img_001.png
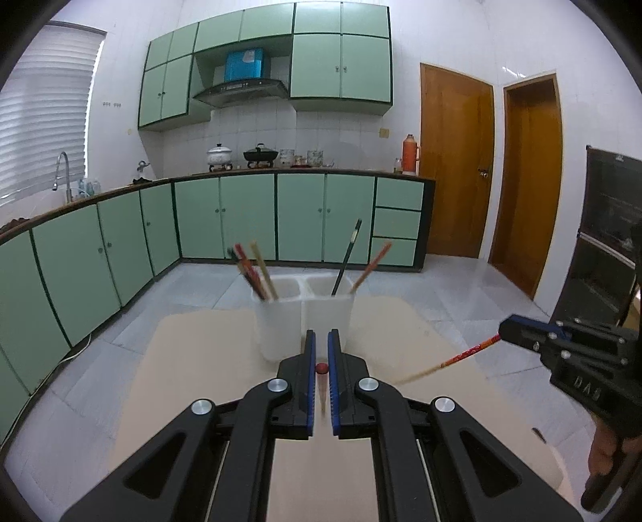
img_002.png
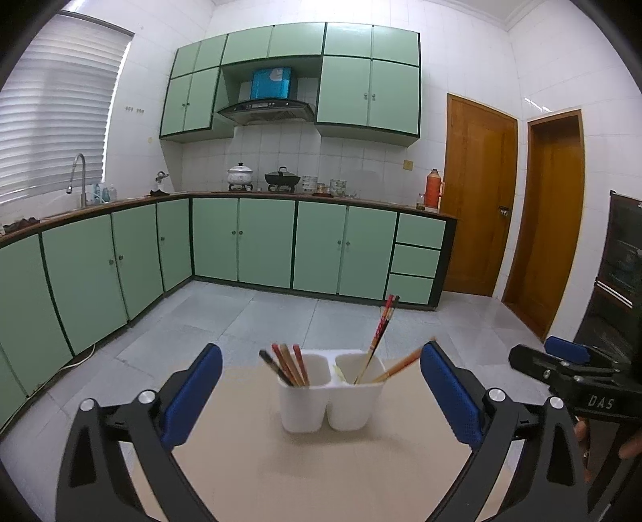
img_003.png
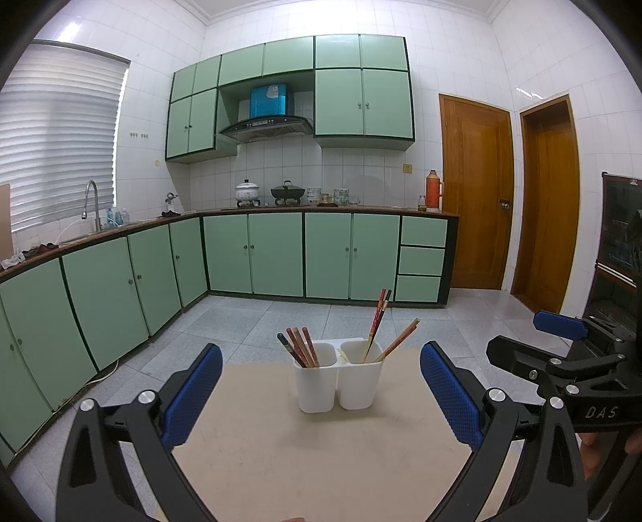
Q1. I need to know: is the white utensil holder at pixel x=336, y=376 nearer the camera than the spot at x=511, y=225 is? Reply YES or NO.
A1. YES

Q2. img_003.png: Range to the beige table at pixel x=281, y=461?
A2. About 1.0 ft

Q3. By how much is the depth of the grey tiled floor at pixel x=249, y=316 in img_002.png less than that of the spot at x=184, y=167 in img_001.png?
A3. 1.8 ft

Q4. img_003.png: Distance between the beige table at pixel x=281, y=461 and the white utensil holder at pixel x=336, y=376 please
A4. About 0.6 ft

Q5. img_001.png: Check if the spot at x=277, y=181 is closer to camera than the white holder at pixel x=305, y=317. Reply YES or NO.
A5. NO

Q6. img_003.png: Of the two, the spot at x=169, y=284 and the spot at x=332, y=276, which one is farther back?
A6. The spot at x=332, y=276

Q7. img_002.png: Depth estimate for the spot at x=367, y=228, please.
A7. About 5.6 ft

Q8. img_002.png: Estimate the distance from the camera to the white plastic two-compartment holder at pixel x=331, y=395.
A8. About 1.0 ft

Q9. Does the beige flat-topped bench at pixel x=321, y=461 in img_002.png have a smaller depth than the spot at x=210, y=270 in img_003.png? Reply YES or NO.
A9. YES

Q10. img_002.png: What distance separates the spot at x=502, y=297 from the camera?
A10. About 7.0 ft

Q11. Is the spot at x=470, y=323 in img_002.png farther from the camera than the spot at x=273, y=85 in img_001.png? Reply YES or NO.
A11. YES

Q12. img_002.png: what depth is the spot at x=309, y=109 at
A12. About 5.4 ft

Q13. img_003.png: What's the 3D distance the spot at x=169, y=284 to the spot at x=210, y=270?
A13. About 1.8 ft

